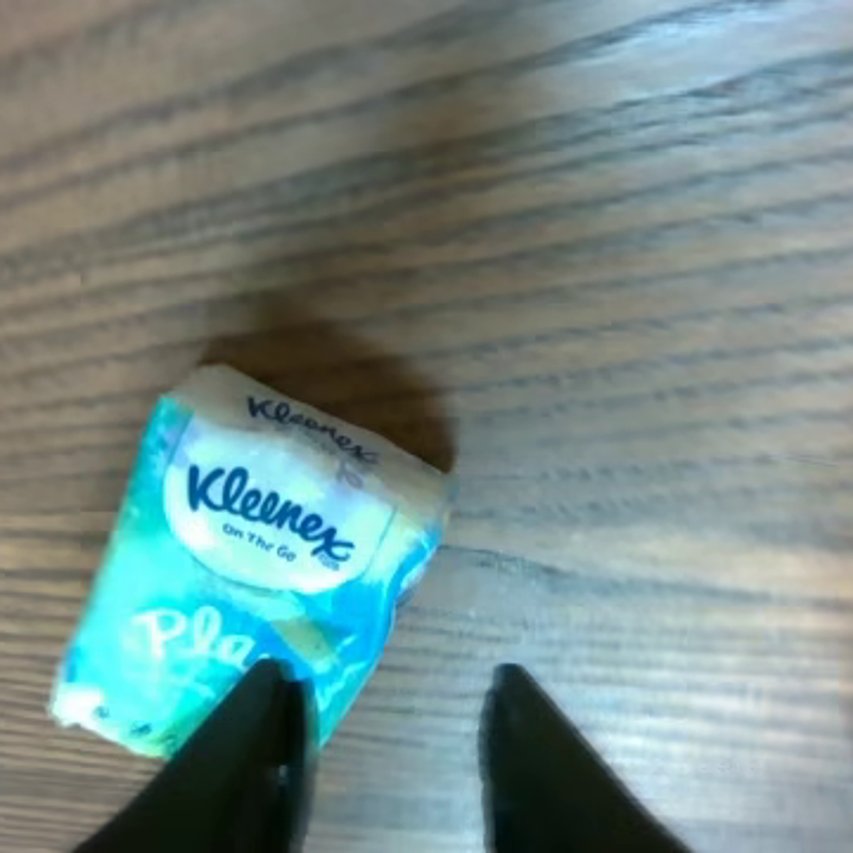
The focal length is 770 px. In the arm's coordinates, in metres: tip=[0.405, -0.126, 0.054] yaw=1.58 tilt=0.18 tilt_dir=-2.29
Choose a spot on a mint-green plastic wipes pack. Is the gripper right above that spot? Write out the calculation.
Mint-green plastic wipes pack: pixel (280, 520)
Going straight down, the gripper lands at: (404, 585)
Offset right in the picture ~ -0.018 m
Offset up in the picture ~ 0.012 m
Picture right, in the arm's axes = (cos(yaw), sin(yaw)) = (cos(1.58), sin(1.58)) = (-0.009, 1.000)
Picture up, in the arm's axes = (-sin(yaw), cos(yaw)) = (-1.000, -0.009)
Move = offset right * picture right + offset up * picture up = -0.018 * (-0.009, 1.000) + 0.012 * (-1.000, -0.009) = (-0.012, -0.018) m
Goal = tip + move = (0.405, -0.126) + (-0.012, -0.018) = (0.393, -0.144) m
Length of the move = sqrt((-0.012)**2 + (-0.018)**2) = 0.022 m
Lined up (within 0.02 m)? 0.022 >= 0.02, so no
